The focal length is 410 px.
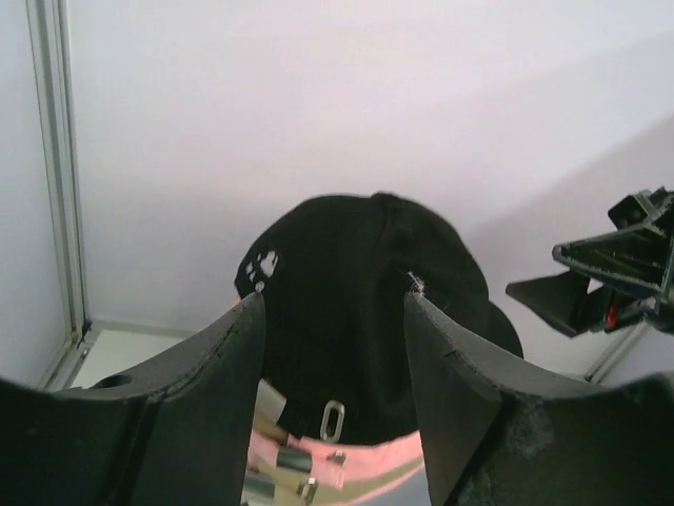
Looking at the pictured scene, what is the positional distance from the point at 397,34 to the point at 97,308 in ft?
2.37

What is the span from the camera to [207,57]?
1.844 ft

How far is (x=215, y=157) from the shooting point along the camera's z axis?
0.64m

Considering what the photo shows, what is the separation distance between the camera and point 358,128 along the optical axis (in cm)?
63.6

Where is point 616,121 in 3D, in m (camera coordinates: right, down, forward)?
(0.457, -0.218, 0.670)

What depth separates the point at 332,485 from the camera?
0.786 ft

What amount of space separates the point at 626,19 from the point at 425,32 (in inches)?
11.60

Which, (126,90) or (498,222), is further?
(498,222)

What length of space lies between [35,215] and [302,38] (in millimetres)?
463

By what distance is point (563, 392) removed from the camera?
0.202ft

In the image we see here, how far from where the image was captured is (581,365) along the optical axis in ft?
3.36

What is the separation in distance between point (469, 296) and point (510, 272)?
621 mm

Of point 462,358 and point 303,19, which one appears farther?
point 303,19

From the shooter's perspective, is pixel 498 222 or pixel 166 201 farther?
pixel 498 222

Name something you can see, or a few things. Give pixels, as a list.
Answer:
- white NY logo (418, 285)

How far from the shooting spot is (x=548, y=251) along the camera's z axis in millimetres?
810

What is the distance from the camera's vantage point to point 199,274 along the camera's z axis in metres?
0.76

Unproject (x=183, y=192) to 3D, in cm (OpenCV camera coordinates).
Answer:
(-25.6, -10.1, 67.0)
